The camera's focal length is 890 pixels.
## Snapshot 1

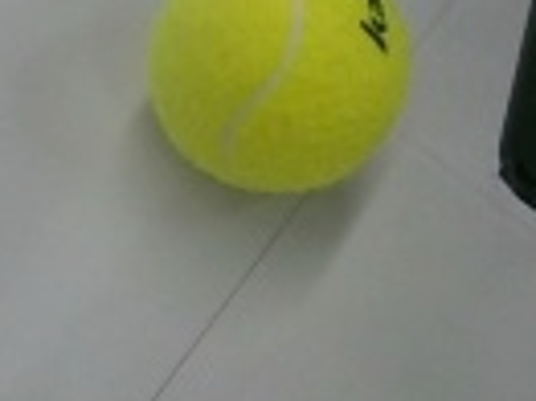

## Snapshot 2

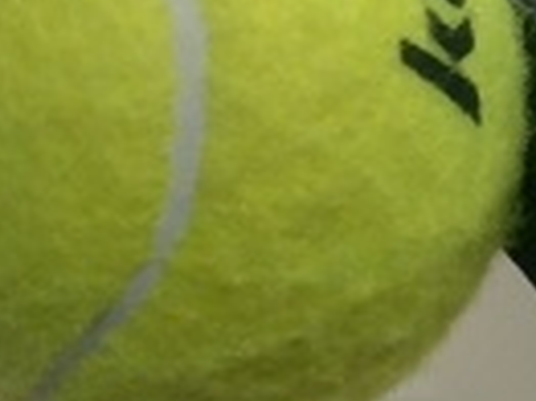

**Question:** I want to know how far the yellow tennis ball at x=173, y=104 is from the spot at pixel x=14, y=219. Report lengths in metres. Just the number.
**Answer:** 0.017

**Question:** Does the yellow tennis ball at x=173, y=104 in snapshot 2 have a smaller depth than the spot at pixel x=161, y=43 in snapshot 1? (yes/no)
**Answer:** yes

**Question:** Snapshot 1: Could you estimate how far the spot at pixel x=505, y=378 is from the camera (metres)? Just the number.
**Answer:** 0.257

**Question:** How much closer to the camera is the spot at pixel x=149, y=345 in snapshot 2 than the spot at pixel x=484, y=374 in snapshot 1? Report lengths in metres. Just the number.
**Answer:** 0.177

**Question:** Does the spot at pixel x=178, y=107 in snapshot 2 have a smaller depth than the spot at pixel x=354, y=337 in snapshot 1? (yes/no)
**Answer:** yes

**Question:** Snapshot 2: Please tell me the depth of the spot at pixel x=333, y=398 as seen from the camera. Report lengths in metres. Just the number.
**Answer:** 0.087

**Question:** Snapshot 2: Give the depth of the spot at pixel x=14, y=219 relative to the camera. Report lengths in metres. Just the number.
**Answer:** 0.075

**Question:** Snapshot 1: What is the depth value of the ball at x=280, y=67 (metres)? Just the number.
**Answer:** 0.205

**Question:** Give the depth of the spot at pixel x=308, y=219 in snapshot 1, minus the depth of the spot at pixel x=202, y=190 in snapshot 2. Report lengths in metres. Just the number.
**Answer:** 0.185

